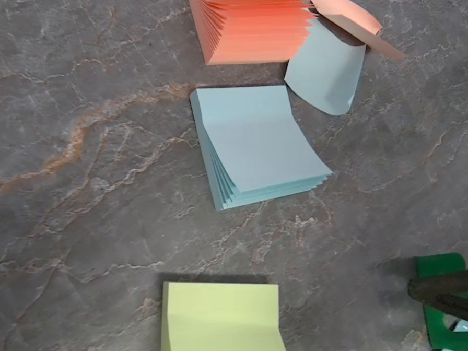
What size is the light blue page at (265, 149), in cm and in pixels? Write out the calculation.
Actual size ~ 7.3 cm
Edges: (232, 87), (284, 184)
Size in the image = sqrt((284 - 232)**2 + (184 - 87)**2) = 110 px
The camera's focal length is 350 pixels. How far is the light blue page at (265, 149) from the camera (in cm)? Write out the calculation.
Depth = focal length * actual size / size in the image = 350 * 7.3 / 110 = 23.2 cm
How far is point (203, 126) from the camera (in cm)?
22.6
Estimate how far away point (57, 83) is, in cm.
20.1
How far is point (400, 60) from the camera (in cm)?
34.7
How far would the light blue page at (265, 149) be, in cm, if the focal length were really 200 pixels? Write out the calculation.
Depth = focal length * actual size / size in the image = 200 * 7.3 / 110 = 13.3 cm
